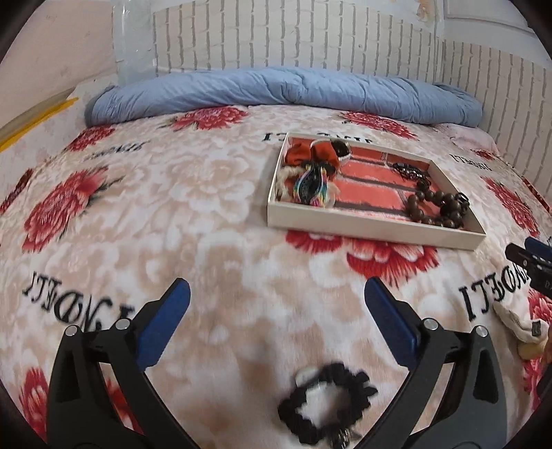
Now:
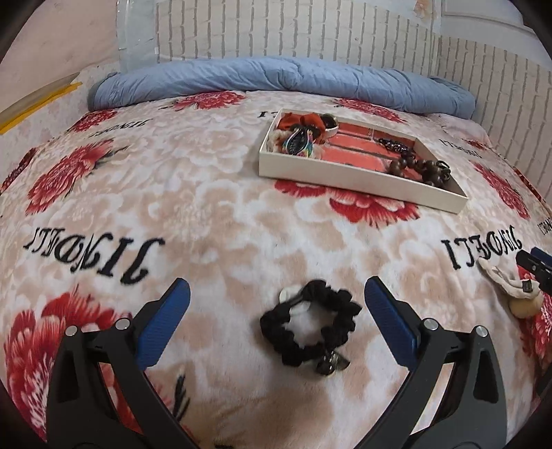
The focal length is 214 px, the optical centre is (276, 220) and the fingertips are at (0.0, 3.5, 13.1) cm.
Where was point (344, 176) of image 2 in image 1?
[362, 227]
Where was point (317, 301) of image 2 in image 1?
[334, 382]
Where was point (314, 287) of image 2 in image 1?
[332, 370]
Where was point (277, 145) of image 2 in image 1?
[287, 186]
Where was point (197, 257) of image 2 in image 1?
[205, 335]
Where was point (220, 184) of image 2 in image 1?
[225, 238]
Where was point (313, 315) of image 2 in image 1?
[329, 394]
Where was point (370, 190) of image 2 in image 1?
[389, 237]
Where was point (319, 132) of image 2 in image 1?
[333, 168]
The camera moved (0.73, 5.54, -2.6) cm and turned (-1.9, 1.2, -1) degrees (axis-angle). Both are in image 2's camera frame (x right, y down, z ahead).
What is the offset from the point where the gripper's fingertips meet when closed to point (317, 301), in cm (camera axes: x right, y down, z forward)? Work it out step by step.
In image 1: (334, 382)
Lens distortion: too large to triangulate
Depth ~ 14.7 cm
Right of the camera ~ 3.1 cm
Down from the camera ~ 6.0 cm
Offset = (right, down, depth) - fingertips = (3.1, 6.0, 14.7) - (0.0, 3.5, 13.1) = (3.1, 2.5, 1.6) cm
Would closing now pinch that exact spot? no
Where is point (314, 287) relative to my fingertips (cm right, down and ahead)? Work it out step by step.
In image 1: (332, 370)
Lens distortion: too large to triangulate
Depth ~ 15.1 cm
Right of the camera ~ 2.9 cm
Down from the camera ~ 5.0 cm
Offset = (right, down, depth) - fingertips = (2.9, 5.0, 15.1) - (0.0, 3.5, 13.1) = (2.9, 1.5, 2.0) cm
Would closing now pinch that exact spot? no
